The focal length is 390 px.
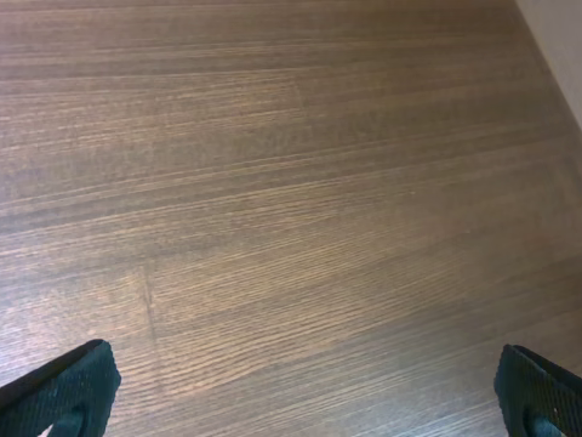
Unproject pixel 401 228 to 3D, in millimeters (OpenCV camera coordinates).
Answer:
(101, 9, 354)

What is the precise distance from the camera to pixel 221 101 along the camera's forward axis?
35.4 cm

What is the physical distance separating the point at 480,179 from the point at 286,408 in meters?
0.28

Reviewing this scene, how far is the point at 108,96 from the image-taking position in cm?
33.5

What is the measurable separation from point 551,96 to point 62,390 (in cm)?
53.1

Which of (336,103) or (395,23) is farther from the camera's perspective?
(395,23)

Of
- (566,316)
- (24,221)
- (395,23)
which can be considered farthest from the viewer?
(395,23)

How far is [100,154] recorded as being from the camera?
12.58 inches

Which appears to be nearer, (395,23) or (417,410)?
(417,410)

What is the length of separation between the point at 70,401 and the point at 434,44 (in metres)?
0.46

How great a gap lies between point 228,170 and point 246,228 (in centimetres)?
5.3

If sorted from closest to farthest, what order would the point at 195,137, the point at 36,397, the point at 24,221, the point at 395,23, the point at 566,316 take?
1. the point at 36,397
2. the point at 24,221
3. the point at 195,137
4. the point at 566,316
5. the point at 395,23

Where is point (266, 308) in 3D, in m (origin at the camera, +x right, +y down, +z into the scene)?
(-0.019, 0.071, 0.311)

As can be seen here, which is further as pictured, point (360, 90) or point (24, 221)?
point (360, 90)

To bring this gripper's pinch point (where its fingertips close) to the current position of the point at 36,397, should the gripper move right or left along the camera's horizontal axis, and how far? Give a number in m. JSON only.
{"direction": "left", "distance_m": 0.048}

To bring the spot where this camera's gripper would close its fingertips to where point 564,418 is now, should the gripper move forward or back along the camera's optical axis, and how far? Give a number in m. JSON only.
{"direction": "back", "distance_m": 0.026}

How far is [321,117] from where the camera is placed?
0.37m

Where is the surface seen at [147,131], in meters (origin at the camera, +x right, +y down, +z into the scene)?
(-0.120, -0.073, 0.333)

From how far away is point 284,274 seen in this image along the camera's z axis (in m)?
0.32

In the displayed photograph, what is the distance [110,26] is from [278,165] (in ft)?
0.64

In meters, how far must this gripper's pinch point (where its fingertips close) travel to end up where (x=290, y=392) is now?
0.22

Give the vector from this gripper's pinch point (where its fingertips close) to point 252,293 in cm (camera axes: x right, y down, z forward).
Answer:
(-3.3, 2.4, 21.8)

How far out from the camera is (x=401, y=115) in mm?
390

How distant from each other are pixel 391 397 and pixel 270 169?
212 millimetres

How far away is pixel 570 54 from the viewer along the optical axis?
431 mm

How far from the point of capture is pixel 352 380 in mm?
308

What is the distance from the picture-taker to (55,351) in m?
0.28
